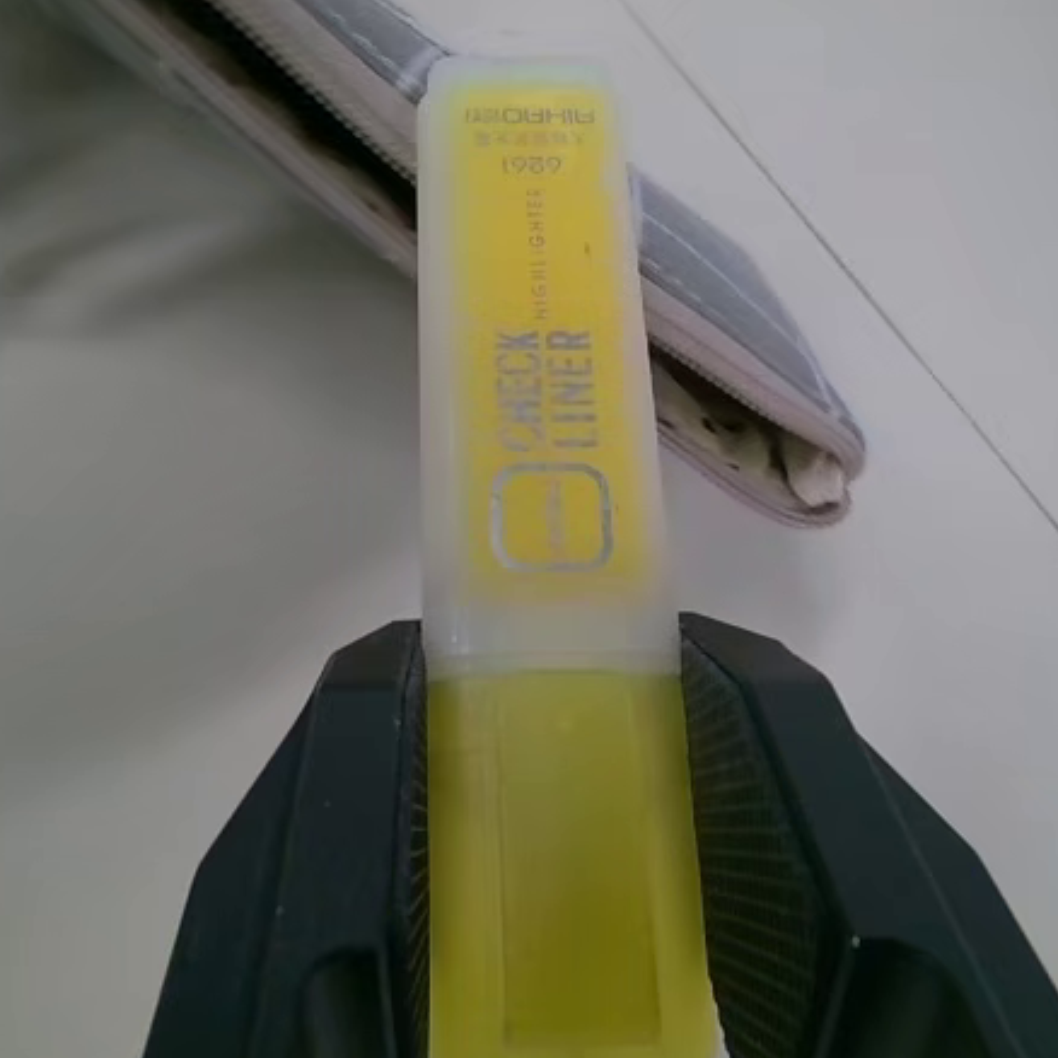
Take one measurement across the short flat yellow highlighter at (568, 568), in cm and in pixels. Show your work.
Physical size ≈ 2.3 cm
Edges: (425, 573), (662, 565)
Size in pixels = √((662 - 425)² + (573 - 565)²) = 237 px
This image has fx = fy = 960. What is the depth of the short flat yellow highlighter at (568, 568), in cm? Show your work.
Depth = focal length · physical size / size in pixels = 960 · 2.3 / 237 = 9.3 cm
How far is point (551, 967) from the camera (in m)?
0.08
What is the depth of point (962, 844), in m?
0.06
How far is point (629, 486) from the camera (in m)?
0.10
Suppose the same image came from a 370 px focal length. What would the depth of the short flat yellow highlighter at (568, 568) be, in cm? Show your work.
Depth = focal length · physical size / size in pixels = 370 · 2.3 / 237 = 3.6 cm
